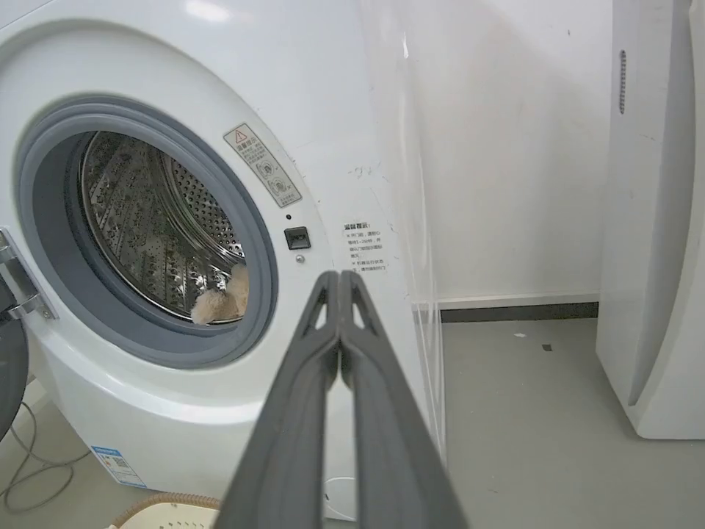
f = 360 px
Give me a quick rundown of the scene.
An open front-loader stands on the left with something fluffy inside its metal drum, and a gripper points in from the bottom center. Part of another white, appliance-like unit is at the right edge. Between them are a plain wall and bare floor, and the rim of a basket-like container shows at the bottom left.

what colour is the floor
Grey

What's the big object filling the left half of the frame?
It's a front-loading washing machine.

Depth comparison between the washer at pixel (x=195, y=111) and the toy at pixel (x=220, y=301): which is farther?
The toy, it's more distant.

